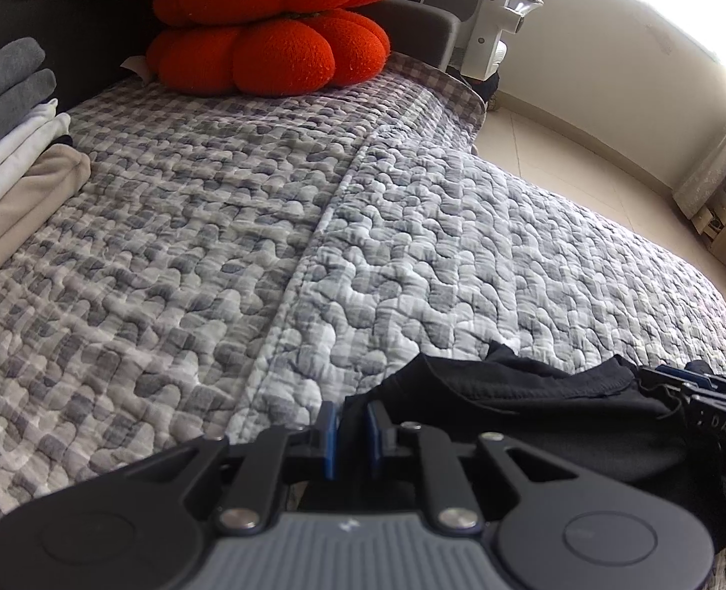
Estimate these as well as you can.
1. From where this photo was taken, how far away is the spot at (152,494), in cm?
It's about 5.7 centimetres away.
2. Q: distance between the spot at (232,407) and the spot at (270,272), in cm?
About 8.9 centimetres apart.
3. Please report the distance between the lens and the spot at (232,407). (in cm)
Depth: 16.0 centimetres.
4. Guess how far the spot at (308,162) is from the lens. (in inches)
12.2 inches.
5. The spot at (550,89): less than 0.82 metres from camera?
no
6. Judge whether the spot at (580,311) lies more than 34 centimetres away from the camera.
no
